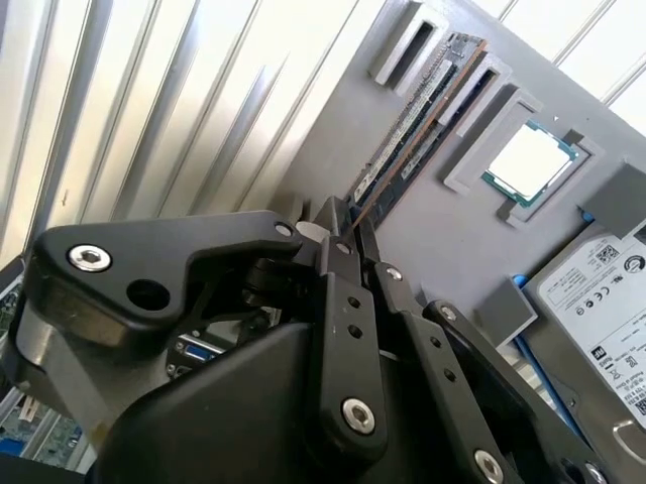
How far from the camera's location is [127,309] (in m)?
0.062

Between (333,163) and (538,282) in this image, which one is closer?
(333,163)

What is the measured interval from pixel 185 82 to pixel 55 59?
0.211ft

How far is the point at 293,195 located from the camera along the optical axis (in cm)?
23.2

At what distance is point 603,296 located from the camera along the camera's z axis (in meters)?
0.212

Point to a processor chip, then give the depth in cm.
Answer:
(530, 161), 21.2 cm

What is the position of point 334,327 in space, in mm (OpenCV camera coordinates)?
(3, 17, 81)

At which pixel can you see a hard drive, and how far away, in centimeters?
[606,293], 21.2 centimeters

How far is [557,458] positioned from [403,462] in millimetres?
36

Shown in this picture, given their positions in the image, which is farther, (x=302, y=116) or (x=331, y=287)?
(x=302, y=116)

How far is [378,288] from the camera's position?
0.119 m

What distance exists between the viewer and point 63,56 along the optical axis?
19.6cm

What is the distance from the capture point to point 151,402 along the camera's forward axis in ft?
0.187

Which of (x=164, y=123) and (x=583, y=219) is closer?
(x=164, y=123)

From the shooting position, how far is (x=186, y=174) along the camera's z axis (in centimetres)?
22.9

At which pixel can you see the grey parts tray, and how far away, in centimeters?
(424, 263), 25.6 centimeters

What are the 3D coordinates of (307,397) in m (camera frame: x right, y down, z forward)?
(-0.002, 0.027, 0.068)

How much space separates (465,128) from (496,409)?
13.3 cm

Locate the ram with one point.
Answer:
[404, 151]

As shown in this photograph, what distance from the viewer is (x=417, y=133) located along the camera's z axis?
132 mm

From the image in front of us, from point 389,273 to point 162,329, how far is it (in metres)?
0.084
